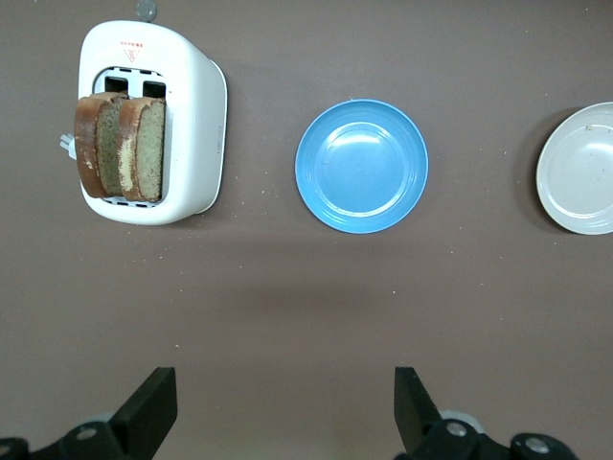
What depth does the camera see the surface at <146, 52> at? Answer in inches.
15.5

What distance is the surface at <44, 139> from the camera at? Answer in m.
0.568

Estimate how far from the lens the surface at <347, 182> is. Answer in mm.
577

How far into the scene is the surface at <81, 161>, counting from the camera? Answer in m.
0.350

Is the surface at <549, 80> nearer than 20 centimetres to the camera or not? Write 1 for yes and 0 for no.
0

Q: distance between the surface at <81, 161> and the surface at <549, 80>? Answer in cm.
63.4

